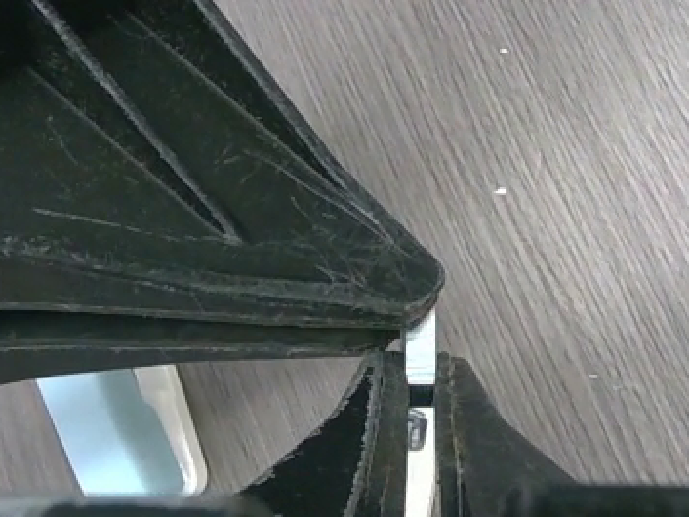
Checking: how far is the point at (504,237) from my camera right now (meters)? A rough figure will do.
~0.26 m
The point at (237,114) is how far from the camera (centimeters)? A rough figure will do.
~13 cm
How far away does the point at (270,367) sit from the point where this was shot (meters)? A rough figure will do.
~0.30 m
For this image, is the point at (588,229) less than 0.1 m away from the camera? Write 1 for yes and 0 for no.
0
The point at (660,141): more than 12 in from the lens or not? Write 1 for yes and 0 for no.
0
